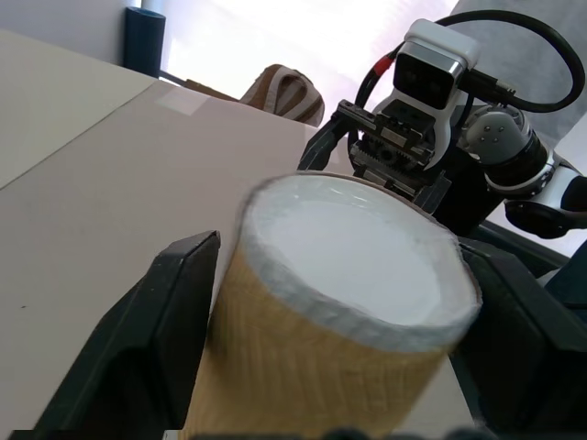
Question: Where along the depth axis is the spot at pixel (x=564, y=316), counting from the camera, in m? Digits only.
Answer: 0.062

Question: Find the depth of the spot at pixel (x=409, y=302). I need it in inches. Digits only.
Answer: 2.7

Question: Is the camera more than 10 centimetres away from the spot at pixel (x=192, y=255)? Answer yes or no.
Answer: no

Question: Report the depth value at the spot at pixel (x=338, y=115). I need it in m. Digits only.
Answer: 0.249

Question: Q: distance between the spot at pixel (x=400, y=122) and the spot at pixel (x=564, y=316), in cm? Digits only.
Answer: 20.0

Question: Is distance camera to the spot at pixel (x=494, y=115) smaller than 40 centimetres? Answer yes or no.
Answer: yes

